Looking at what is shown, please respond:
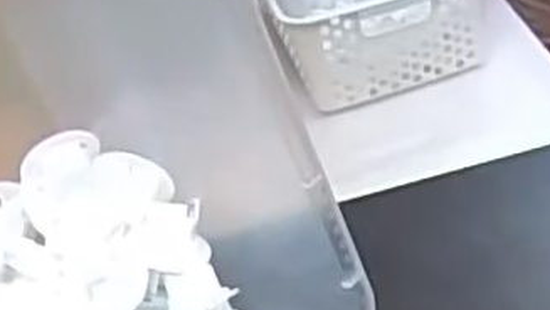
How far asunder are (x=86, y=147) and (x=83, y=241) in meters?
0.039

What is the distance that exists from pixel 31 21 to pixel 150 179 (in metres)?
0.081

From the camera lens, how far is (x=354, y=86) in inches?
37.90

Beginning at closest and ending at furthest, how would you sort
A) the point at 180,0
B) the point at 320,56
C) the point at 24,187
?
the point at 180,0 → the point at 24,187 → the point at 320,56

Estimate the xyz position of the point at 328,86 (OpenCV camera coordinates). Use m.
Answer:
(0.051, -0.065, 0.959)

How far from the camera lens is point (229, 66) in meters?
0.413

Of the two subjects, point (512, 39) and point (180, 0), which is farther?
point (512, 39)

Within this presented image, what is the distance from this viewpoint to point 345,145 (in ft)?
3.009

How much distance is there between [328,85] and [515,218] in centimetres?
54.8

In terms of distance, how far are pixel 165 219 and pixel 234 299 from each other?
0.042 m

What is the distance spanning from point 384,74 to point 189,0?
0.590 meters

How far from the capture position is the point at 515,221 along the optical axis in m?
0.418

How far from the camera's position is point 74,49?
16.65 inches

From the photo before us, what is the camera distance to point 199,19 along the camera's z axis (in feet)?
1.301

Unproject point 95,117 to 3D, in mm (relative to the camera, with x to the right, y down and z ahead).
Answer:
(-76, -16, 440)

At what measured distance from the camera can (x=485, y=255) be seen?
0.406m

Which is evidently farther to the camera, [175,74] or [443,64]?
[443,64]

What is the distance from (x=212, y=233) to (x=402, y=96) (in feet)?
1.880

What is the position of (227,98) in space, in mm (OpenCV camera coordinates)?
(-19, -24, 425)

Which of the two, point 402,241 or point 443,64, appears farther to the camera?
point 443,64

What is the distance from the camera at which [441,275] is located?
0.401 metres

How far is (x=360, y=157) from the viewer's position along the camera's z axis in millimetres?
908

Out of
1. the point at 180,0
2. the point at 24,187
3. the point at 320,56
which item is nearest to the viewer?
the point at 180,0
